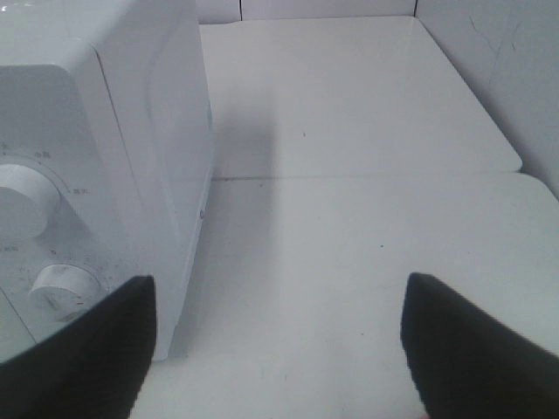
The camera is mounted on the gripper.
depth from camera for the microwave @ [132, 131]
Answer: Around 26.1 cm.
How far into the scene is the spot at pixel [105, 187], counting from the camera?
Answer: Somewhere near 23.1 cm.
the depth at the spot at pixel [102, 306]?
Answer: I'd say 9.6 cm.
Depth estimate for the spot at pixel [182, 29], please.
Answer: That's 39.1 cm.
